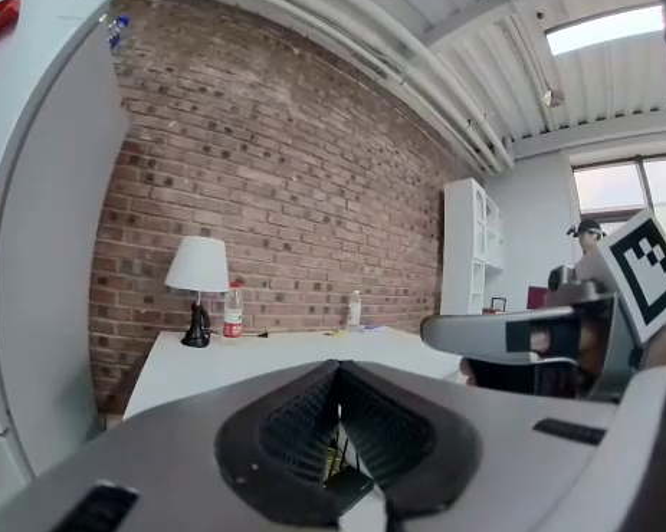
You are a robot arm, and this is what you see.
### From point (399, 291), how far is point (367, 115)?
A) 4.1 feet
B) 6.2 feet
A

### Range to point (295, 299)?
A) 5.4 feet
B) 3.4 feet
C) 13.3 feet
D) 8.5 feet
B

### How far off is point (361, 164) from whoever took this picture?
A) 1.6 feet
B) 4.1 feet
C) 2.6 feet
B

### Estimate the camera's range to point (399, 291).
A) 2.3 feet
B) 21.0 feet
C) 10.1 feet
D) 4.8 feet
D

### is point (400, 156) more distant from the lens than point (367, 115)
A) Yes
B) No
A

